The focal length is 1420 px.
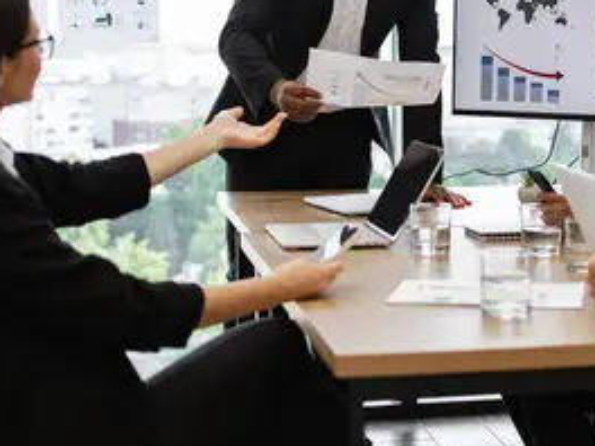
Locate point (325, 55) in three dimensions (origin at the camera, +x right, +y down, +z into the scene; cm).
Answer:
(6, -39, 326)

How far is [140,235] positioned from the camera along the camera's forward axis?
174 inches

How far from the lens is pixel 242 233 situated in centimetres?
293

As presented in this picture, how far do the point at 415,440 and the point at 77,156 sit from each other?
4.30ft

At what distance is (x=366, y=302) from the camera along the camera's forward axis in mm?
2097

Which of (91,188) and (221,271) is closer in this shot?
(91,188)

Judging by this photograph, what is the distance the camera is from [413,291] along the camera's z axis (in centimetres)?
217

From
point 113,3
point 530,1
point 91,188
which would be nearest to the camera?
point 91,188

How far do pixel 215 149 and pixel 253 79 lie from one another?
0.63 meters

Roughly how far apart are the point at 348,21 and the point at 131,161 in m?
1.09

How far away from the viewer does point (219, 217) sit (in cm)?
441

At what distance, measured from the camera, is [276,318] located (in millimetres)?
2339

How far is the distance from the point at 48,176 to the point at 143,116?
1.81 metres

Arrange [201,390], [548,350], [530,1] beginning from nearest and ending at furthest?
[548,350]
[201,390]
[530,1]

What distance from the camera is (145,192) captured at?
266cm

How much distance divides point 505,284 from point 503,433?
7.54 ft

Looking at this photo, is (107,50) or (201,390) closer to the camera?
(201,390)

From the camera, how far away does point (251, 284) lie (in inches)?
82.2

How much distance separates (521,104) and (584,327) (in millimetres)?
1661

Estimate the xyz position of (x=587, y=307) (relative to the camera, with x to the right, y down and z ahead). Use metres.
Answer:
(0.42, 0.12, 2.04)

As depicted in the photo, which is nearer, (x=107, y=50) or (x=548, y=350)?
(x=548, y=350)

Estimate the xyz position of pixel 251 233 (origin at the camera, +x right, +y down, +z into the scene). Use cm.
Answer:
(-9, 2, 285)

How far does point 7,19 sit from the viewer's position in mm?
1943
